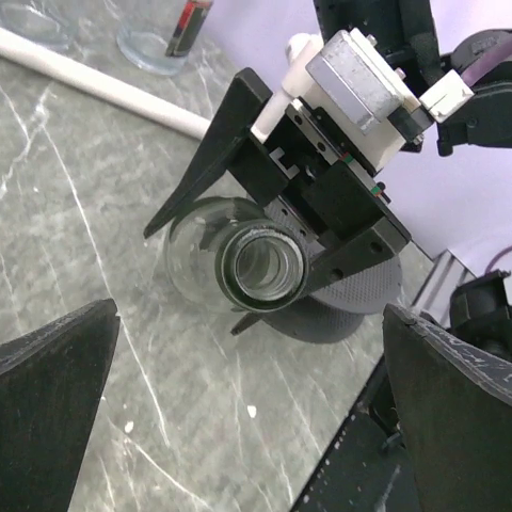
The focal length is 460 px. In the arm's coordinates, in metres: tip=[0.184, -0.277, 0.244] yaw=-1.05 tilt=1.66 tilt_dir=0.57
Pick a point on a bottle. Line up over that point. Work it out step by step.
Bottle: pixel (236, 256)
Spot straight below the gripper: (76, 505)
Offset right in the image ≈ -0.010 m (measured in the arm's xy plane; from this camera angle, the point appears right of the landing spot)
Offset up in the image ≈ 0.015 m
Image right, in the arm's axes = (cos(yaw), sin(yaw)) = (cos(-1.05), sin(-1.05)) = (0.498, -0.867)
Image up, in the arm's axes = (-sin(yaw), cos(yaw)) = (0.867, 0.498)
Move = offset right × image right + offset up × image up = -0.010 × (0.498, -0.867) + 0.015 × (0.867, 0.498) = (0.008, 0.016) m
Target = tip + move = (0.184, -0.277) + (0.008, 0.016) = (0.192, -0.261) m
Distance to move = √(0.008² + 0.016²) = 0.018 m
Lined up before moving (within 0.02 m)? 0.018 < 0.02, so yes
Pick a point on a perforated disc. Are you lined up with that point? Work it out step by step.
Perforated disc: pixel (361, 293)
Spot straight below the gripper: (76, 505)
Offset right in the image ≈ 0.198 m
Offset up in the image ≈ 0.206 m
Image right, in the arm's axes = (cos(yaw), sin(yaw)) = (cos(-1.05), sin(-1.05)) = (0.498, -0.867)
Image up, in the arm's axes = (-sin(yaw), cos(yaw)) = (0.867, 0.498)
Move = offset right × image right + offset up × image up = 0.198 × (0.498, -0.867) + 0.206 × (0.867, 0.498) = (0.277, -0.069) m
Target = tip + move = (0.184, -0.277) + (0.277, -0.069) = (0.461, -0.346) m
Distance to move = √(0.277² + (-0.069)²) = 0.285 m
Lined up (within 0.02 m)? 0.285 ≥ 0.02, so no
